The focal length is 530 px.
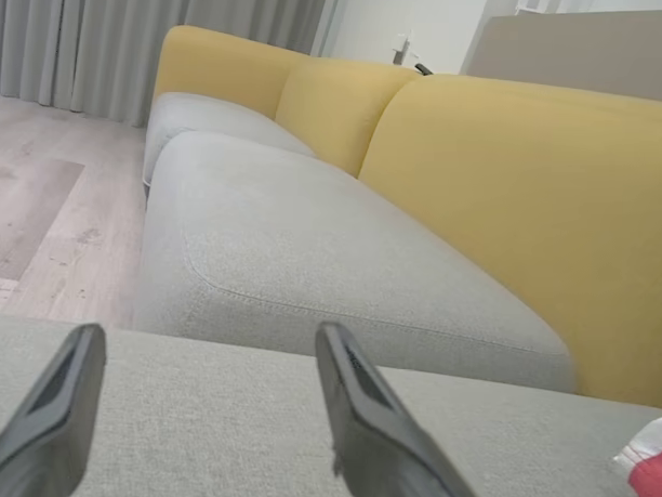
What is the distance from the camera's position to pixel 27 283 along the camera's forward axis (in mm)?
1072

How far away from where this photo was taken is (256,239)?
27.63 inches

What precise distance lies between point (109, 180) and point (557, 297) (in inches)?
66.90

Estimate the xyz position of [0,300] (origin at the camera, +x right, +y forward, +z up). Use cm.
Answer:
(-66.9, 96.7, -10.1)

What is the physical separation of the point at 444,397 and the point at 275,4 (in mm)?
3514

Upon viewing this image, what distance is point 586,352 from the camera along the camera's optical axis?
819 mm

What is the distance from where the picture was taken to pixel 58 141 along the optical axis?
7.858 feet

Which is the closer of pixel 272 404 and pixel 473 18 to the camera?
pixel 272 404

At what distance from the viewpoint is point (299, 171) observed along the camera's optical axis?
1.26 metres

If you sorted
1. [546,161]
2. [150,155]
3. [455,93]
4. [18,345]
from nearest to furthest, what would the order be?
1. [18,345]
2. [546,161]
3. [455,93]
4. [150,155]

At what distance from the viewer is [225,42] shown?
9.107 feet

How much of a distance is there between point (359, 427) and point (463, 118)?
4.177 feet

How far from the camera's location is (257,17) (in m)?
3.48

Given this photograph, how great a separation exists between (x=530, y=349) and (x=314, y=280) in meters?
0.29

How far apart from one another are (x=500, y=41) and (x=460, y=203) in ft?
2.75

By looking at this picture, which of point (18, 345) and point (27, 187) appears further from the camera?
point (27, 187)

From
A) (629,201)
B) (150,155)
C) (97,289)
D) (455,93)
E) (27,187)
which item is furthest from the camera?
(150,155)

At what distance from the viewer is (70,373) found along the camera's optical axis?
0.262 feet

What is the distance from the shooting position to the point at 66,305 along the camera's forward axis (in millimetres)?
1044

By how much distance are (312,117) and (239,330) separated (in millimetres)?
1736

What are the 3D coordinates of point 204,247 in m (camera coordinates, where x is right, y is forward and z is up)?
(-0.159, 0.663, 0.003)

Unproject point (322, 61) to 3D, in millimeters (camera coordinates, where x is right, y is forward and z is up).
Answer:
(-47, 2468, 824)
